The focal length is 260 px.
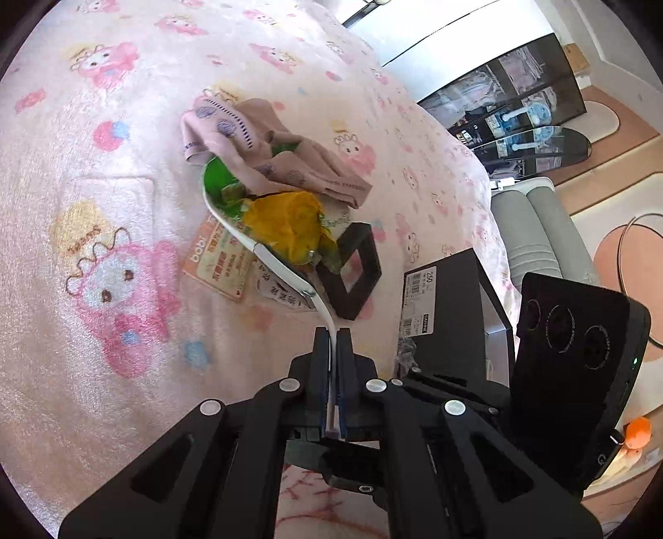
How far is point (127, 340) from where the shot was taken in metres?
0.101

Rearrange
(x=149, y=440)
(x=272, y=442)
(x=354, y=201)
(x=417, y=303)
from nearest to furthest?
(x=272, y=442) < (x=149, y=440) < (x=354, y=201) < (x=417, y=303)

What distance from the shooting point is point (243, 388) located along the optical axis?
0.146 meters

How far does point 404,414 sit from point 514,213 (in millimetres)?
1505

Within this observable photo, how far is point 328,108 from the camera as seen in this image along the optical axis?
31.7 centimetres

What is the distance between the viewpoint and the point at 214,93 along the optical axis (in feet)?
0.601

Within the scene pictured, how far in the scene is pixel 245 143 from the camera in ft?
0.492

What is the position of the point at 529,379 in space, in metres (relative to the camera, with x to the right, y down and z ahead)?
(0.094, 0.051, 0.084)

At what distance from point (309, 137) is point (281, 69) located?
13.9 centimetres

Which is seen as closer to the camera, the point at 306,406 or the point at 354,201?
the point at 306,406

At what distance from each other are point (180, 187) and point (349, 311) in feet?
0.560

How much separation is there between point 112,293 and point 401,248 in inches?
12.99

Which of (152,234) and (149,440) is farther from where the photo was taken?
(152,234)

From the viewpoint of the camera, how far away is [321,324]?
0.207 m

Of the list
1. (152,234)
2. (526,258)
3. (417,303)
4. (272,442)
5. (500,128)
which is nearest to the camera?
(272,442)

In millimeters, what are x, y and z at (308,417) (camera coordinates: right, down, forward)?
(-6, 42, 64)

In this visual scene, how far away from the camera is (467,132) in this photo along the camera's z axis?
5.318 feet

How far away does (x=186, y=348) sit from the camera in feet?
0.417

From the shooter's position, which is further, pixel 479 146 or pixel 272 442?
pixel 479 146

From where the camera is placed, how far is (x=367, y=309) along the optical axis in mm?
252

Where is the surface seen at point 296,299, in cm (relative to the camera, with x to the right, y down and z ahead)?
(-2.5, 2.2, 19.7)

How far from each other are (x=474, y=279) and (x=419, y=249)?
15.6 cm

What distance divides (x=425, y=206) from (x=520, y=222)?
1.010m
